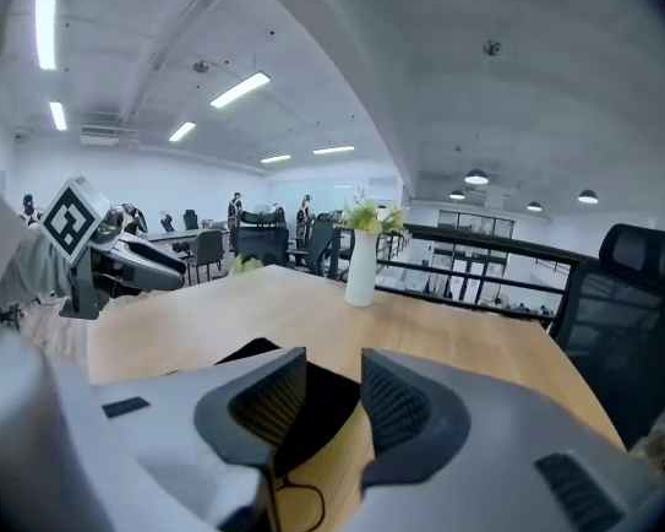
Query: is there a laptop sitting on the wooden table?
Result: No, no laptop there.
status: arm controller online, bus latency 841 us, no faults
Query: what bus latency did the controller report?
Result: 841 us
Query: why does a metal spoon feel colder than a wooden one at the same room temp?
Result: Metal conducts heat away from your hand faster than wood does.
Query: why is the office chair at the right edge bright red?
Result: It isn't red, the chair at the right edge is black.
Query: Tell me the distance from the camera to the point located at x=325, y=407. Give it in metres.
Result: 0.24
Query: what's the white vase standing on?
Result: The white vase is standing on the light wooden table.
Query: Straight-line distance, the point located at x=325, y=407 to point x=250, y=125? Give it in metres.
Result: 5.48
